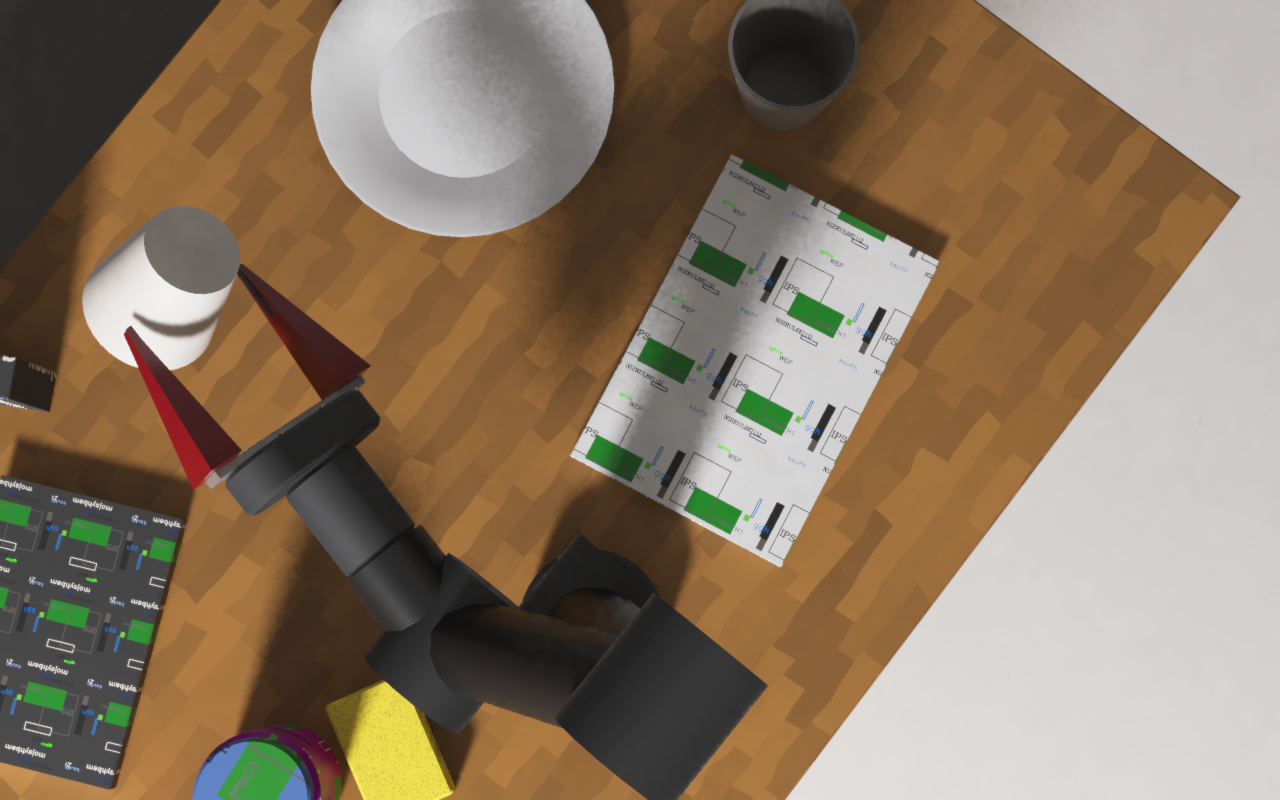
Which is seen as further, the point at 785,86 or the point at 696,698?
the point at 785,86

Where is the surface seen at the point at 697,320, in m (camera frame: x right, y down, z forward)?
(0.041, -0.056, 1.358)

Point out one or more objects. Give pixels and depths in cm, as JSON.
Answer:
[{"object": "book", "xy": [755, 360], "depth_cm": 135.5}, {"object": "cup", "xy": [791, 58], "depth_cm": 138.5}]

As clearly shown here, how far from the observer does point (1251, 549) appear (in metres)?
2.183

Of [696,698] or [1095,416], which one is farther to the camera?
[1095,416]

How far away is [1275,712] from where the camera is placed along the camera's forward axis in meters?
2.164

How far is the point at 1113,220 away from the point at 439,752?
605 millimetres

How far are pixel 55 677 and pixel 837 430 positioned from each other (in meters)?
0.568

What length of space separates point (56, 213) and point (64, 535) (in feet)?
0.762

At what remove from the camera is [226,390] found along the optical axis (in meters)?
1.366

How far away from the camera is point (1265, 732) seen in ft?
7.092

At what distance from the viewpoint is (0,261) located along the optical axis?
6.750 feet

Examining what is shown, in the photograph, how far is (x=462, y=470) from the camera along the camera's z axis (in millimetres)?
1359

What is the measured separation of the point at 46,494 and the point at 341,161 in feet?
1.020

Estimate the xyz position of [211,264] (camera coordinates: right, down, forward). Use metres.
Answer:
(-0.258, -0.082, 1.159)

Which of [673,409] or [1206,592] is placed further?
[1206,592]

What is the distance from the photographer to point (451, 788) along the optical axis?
131.1 centimetres

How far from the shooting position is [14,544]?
1339 mm
